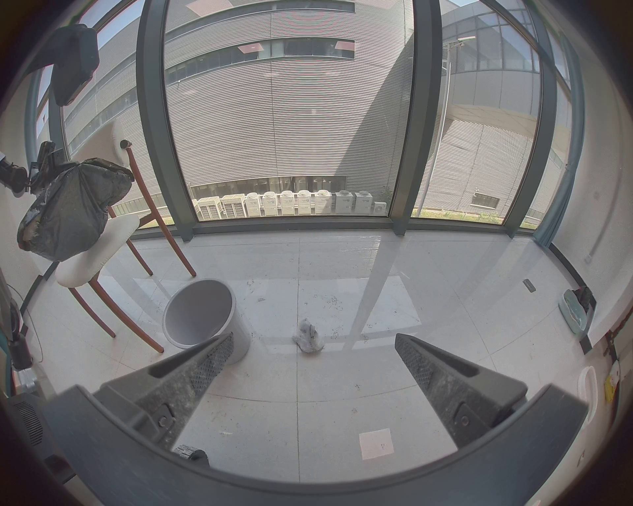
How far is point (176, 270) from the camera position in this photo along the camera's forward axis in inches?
31.48

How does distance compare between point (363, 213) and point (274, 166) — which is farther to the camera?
point (363, 213)

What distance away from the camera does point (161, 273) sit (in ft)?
2.54

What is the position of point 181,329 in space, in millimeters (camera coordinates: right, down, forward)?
(-417, 237, 414)

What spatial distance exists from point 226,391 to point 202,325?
244 mm

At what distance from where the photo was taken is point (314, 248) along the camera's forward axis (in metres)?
0.96

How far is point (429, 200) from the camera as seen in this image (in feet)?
3.56

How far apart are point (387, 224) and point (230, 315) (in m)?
1.08

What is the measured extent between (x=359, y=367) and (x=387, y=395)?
134 millimetres

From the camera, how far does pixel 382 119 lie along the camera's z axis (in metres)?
0.77

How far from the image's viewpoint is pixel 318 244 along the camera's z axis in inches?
39.05

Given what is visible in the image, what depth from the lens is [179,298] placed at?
1.424 feet

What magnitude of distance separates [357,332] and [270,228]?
0.81m

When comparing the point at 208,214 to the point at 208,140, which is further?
the point at 208,214

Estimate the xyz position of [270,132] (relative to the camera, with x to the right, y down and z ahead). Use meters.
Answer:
(-0.249, -0.656, 0.789)

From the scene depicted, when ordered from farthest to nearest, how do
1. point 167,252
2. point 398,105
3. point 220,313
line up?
1. point 167,252
2. point 398,105
3. point 220,313

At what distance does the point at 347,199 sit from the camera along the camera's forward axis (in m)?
1.08

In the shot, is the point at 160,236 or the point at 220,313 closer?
the point at 220,313

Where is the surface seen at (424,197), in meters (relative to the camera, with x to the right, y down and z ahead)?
(0.784, -0.398, 1.061)

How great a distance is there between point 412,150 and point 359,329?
0.97 meters

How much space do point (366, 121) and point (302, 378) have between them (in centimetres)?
122.1

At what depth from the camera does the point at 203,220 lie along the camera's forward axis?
3.555ft

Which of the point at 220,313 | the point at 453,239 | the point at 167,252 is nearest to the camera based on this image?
the point at 220,313
